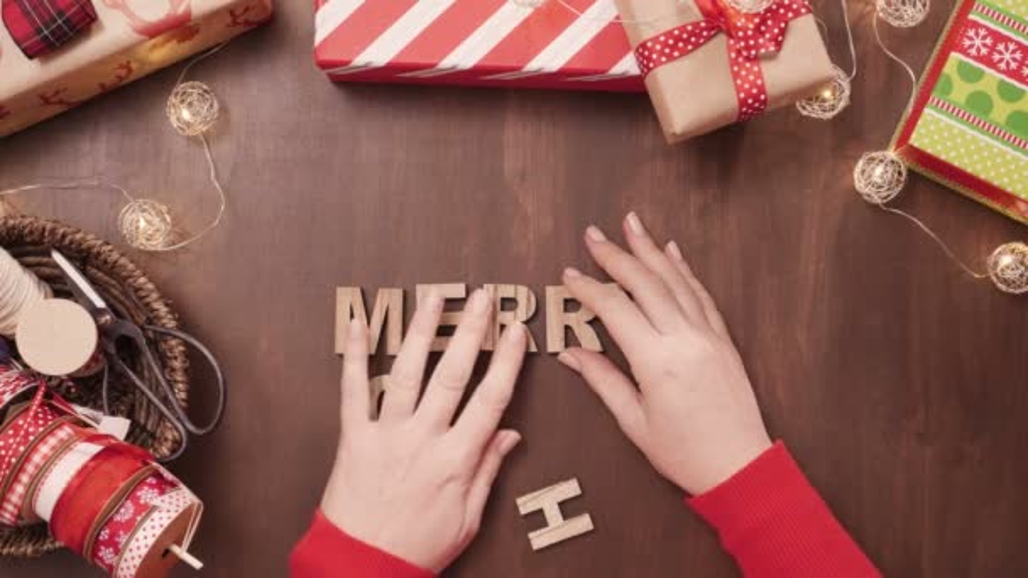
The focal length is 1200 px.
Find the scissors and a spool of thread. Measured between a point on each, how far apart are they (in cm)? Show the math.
Scissors: at (144, 350), depth ≈ 78.6 cm
Spool of thread: at (60, 338), depth ≈ 76.7 cm
Offset across the image ≈ 4.9 cm
Depth offset = 78.6 - 76.7 = 1.9 cm
Total distance = √(offset across the image² + depth offset²) = √(4.9² + 1.9²) = 5.3 cm
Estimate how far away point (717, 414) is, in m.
0.84
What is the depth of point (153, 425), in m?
0.81
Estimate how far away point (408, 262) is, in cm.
87.4
